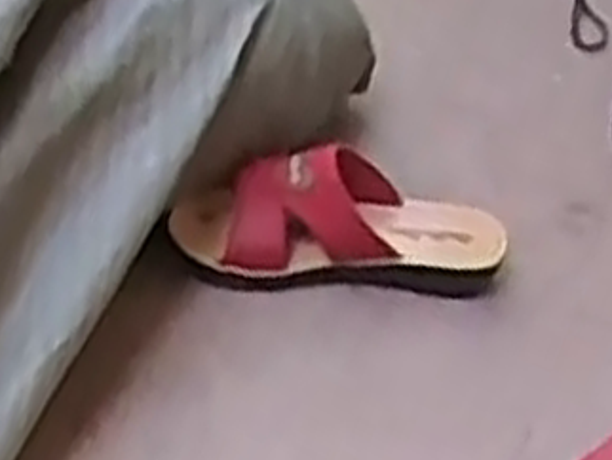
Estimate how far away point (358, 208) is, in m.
0.967
